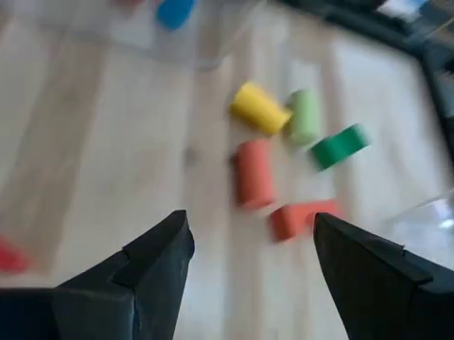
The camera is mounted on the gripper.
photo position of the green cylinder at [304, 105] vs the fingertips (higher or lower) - higher
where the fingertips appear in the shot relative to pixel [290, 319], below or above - above
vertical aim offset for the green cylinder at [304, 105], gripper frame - up 4mm
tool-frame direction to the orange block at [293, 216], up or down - down
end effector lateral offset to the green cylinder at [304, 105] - right 77mm
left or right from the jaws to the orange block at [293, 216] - right
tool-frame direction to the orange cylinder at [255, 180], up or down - down
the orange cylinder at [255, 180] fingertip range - 182mm
